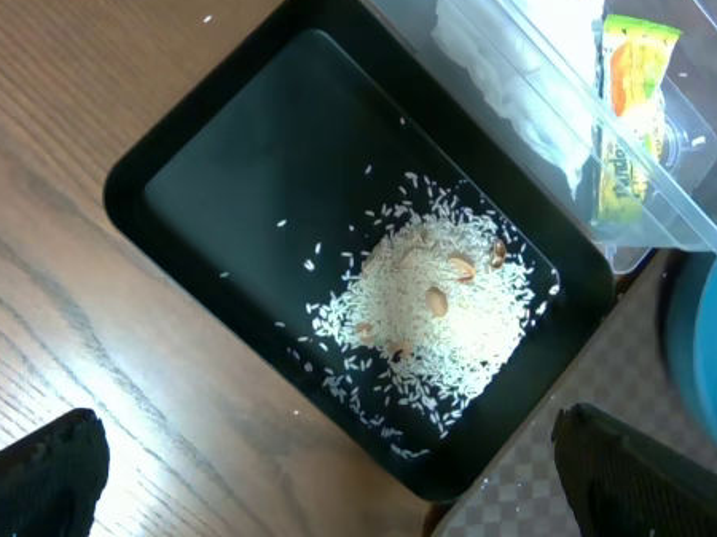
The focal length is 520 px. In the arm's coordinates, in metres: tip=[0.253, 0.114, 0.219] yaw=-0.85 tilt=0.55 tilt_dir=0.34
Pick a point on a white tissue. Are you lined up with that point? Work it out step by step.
White tissue: pixel (531, 96)
Going straight down, the gripper lands at: (242, 323)
Error right in the image ≈ 0.166 m
Error up in the image ≈ 0.139 m
Image right, in the arm's axes = (cos(yaw), sin(yaw)) = (cos(-0.85), sin(-0.85)) = (0.660, -0.751)
Image up, in the arm's axes = (-sin(yaw), cos(yaw)) = (0.751, 0.660)
Move = error right × image right + error up × image up = 0.166 × (0.660, -0.751) + 0.139 × (0.751, 0.660) = (0.214, -0.033) m
Goal = tip + move = (0.253, 0.114) + (0.214, -0.033) = (0.467, 0.081) m
Distance to move = √(0.214² + (-0.033)²) = 0.217 m
Lined up (within 0.02 m)? 0.217 ≥ 0.02, so no
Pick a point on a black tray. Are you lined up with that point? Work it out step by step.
Black tray: pixel (321, 105)
Going straight down, the gripper lands at: (242, 323)
Error right in the image ≈ 0.046 m
Error up in the image ≈ 0.138 m
Image right, in the arm's axes = (cos(yaw), sin(yaw)) = (cos(-0.85), sin(-0.85)) = (0.660, -0.751)
Image up, in the arm's axes = (-sin(yaw), cos(yaw)) = (0.751, 0.660)
Move = error right × image right + error up × image up = 0.046 × (0.660, -0.751) + 0.138 × (0.751, 0.660) = (0.134, 0.057) m
Goal = tip + move = (0.253, 0.114) + (0.134, 0.057) = (0.387, 0.171) m
Distance to move = √(0.134² + 0.057²) = 0.146 m
Lined up (within 0.02 m)? 0.146 ≥ 0.02, so no
